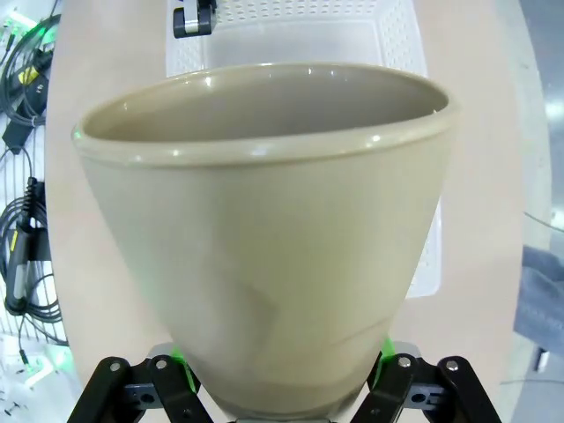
Of the spot at <522, 244> and the spot at <399, 357>, which lies nearer to the camera?
the spot at <399, 357>
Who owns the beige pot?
Can't tell from the photo.
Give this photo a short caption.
Robot gripper with a glossy beige pot
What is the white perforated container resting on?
A pale tabletop
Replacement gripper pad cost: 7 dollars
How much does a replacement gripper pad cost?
7 dollars
From the camera's viewpoint, is the spot at <22, 355> closer in than the basket at <300, 39>? Yes or no?
no
Now determine: the spot at <173, 391> or the spot at <471, 75>, which is farther from the camera?
the spot at <471, 75>
